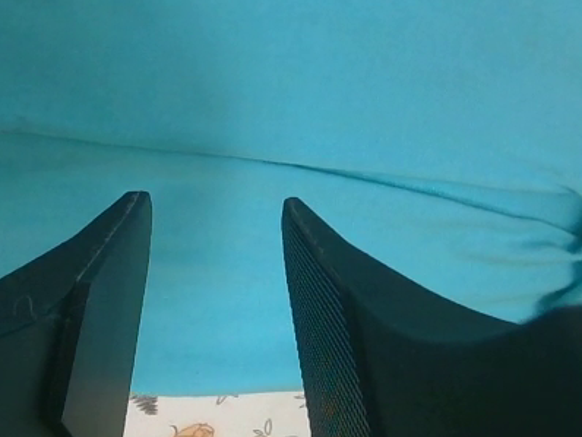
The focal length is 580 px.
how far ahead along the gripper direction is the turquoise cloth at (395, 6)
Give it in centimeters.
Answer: 6 cm or so.
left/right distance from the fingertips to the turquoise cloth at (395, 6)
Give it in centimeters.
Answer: 5 cm to the right to line up with the turquoise cloth at (395, 6).
